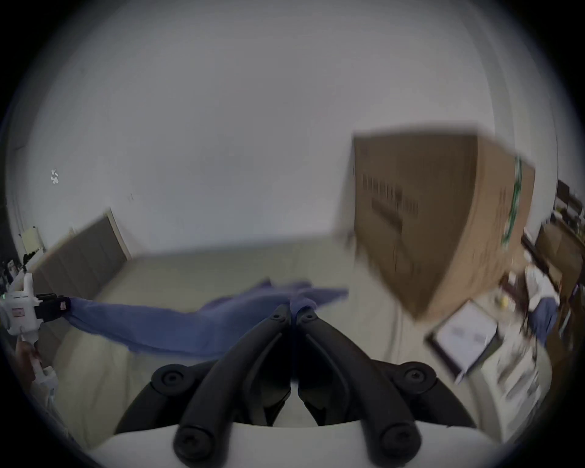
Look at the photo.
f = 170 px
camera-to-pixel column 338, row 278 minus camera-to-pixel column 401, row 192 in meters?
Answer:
0.148 metres.
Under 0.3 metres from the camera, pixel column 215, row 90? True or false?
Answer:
False.
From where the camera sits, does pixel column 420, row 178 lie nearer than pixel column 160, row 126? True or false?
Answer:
True.
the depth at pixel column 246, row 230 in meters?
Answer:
0.852 metres.
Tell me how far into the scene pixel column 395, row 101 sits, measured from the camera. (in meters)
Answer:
0.580 metres.
